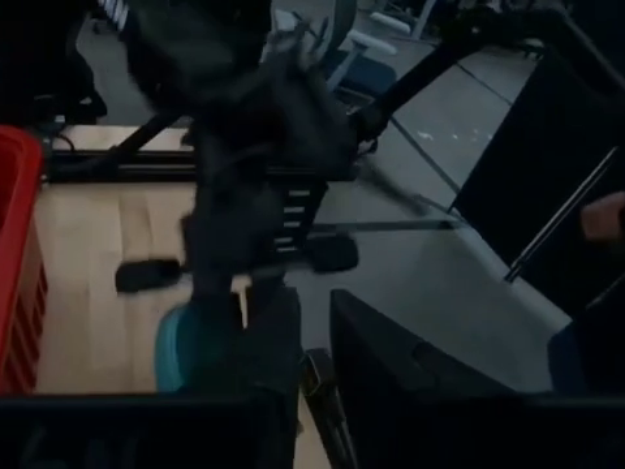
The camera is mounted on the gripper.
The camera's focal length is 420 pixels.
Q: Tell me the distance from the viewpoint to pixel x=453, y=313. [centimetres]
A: ~198.4 centimetres.
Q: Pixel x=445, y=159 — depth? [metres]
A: ~3.142 metres.
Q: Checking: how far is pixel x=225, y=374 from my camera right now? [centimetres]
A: ~6.2 centimetres.
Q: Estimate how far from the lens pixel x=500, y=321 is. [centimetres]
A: ~202.5 centimetres.
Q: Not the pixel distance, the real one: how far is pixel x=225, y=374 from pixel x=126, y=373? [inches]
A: ~19.2 inches.
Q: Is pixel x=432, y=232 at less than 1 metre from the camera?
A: No.
